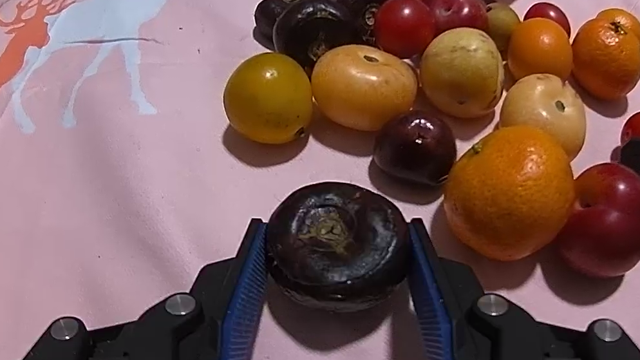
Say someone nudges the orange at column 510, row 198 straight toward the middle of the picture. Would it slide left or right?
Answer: left
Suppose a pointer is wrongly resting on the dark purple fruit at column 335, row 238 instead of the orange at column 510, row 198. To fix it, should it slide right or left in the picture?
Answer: right
